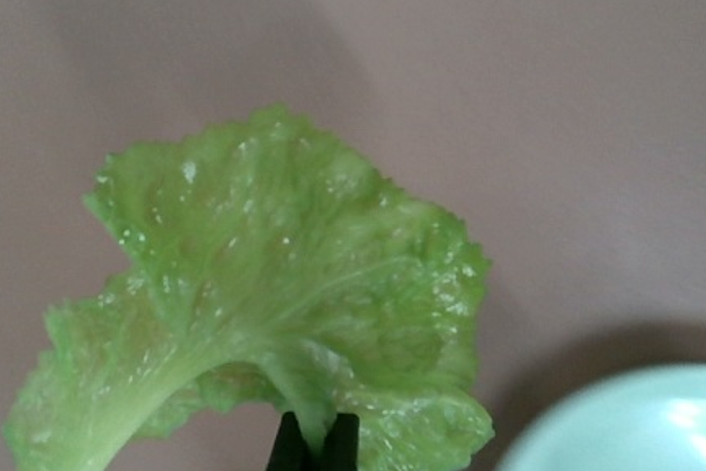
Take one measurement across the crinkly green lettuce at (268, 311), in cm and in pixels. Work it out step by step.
True size ~ 11.8 cm
Edges: (49, 335), (485, 289)
Size in pixels = sqrt((485 - 49)**2 + (335 - 289)**2) = 438 px
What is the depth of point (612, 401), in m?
0.308
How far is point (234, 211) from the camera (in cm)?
15.4
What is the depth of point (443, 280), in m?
0.161
